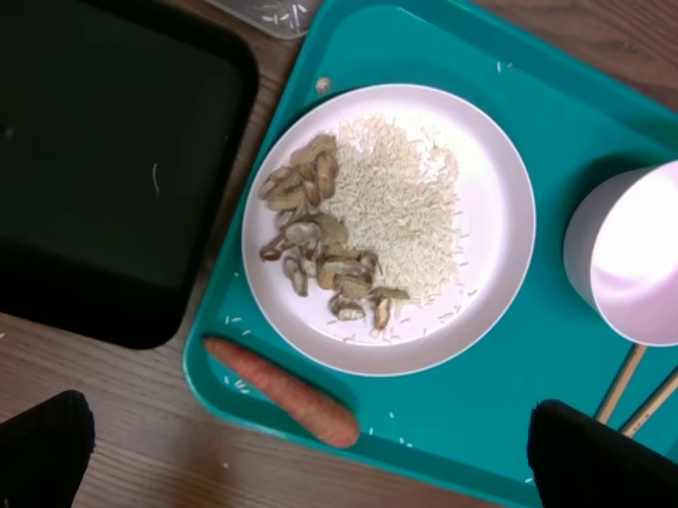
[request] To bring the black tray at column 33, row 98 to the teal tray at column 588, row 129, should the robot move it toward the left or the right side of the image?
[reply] right
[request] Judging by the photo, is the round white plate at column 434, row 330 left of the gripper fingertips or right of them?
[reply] right
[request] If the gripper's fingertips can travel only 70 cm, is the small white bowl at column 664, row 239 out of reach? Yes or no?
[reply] no
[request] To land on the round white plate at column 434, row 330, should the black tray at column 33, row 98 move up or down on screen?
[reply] down
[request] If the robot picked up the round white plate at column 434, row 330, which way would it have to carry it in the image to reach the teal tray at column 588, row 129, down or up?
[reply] up
